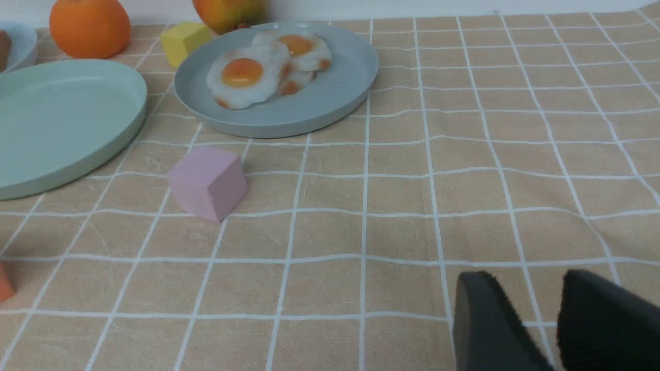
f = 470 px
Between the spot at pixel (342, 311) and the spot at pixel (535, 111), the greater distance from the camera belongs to the spot at pixel (535, 111).
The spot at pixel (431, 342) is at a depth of 0.247 meters.
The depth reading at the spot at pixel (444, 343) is 0.246 meters.
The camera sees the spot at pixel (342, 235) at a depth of 0.304 meters.
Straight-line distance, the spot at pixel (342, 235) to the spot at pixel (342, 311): 0.057 meters.
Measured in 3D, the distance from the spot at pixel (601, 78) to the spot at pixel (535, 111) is 0.086 meters.
